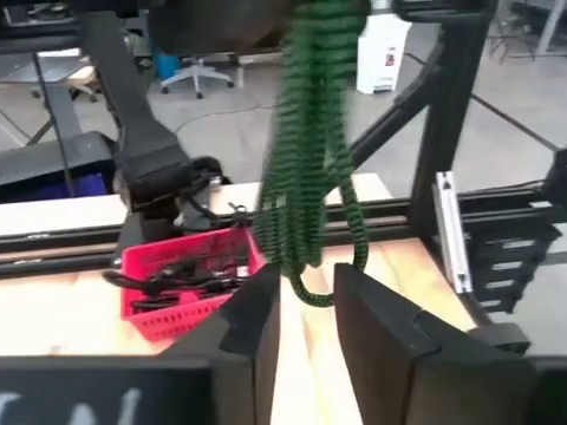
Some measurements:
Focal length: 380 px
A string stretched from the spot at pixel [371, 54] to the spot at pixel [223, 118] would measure 4.5 ft.
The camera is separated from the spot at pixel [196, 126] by 9.8 ft.
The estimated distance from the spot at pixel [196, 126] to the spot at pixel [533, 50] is 12.2 ft.
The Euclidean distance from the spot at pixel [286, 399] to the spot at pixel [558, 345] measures 4.8 ft.
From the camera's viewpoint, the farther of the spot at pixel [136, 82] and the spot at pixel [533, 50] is the spot at pixel [533, 50].
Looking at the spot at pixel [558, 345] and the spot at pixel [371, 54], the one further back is the spot at pixel [371, 54].
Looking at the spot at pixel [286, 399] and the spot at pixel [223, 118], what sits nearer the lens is the spot at pixel [286, 399].
